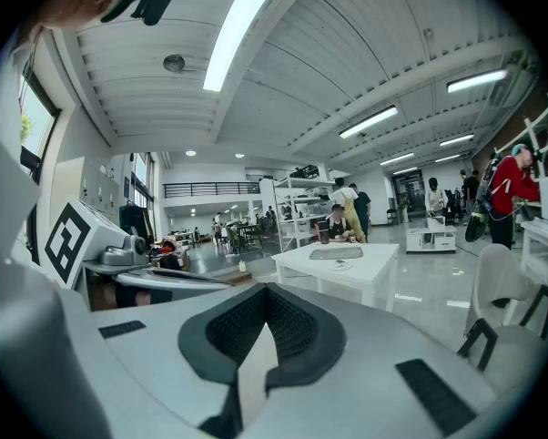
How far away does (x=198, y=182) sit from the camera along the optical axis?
20.551 ft

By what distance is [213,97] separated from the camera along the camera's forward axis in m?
1.483

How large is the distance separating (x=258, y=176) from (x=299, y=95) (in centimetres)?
533.6

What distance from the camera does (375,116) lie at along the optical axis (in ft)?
5.598

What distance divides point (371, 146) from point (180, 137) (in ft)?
15.672

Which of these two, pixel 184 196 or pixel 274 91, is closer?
pixel 274 91

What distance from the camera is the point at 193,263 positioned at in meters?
3.181

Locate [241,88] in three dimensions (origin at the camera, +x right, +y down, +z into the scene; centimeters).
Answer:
(-44.3, -185.2, 146.2)

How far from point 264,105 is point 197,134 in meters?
1.331

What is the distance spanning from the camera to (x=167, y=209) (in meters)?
5.828

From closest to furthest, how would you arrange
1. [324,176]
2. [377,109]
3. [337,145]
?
1. [377,109]
2. [337,145]
3. [324,176]

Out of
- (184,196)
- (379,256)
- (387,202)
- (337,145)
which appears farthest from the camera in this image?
(184,196)

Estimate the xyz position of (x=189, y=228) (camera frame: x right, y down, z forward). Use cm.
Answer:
(-411.3, 44.7, 608.0)

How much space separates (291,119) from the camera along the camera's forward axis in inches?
91.61

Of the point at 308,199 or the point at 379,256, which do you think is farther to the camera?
the point at 308,199

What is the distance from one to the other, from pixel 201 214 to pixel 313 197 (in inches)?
216.52

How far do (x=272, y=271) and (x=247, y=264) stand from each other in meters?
0.668

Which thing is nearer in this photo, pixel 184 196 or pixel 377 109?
pixel 377 109

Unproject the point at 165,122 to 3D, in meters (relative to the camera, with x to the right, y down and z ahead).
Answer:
(-1.855, -1.656, 1.652)

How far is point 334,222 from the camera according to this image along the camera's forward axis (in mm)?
2324

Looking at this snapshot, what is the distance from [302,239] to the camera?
2959 millimetres

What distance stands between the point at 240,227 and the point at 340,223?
2611 millimetres

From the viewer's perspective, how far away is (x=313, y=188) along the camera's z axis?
3.743 m
